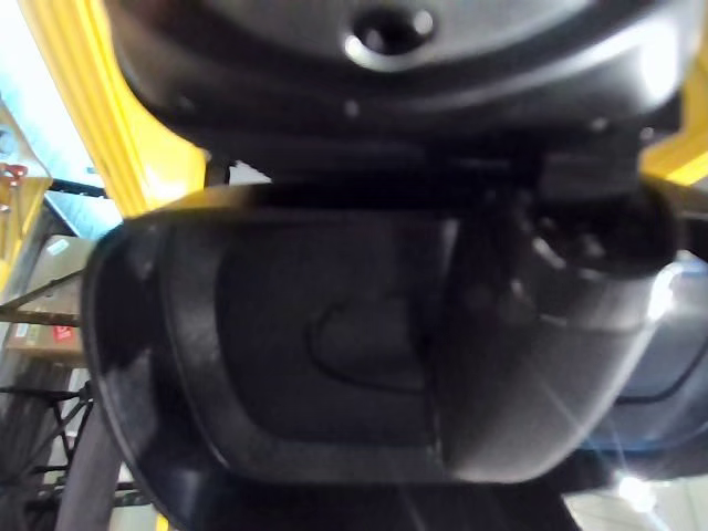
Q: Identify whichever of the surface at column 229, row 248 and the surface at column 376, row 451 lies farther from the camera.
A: surface at column 376, row 451
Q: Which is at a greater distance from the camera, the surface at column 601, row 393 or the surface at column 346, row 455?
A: surface at column 346, row 455
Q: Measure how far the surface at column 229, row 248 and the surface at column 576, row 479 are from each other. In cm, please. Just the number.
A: 12.3
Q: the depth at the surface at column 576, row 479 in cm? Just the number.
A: 10.5
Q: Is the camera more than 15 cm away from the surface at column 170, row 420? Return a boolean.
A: false
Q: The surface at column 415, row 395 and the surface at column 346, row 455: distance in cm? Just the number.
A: 2.9
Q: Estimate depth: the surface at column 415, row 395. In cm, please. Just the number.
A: 8.8
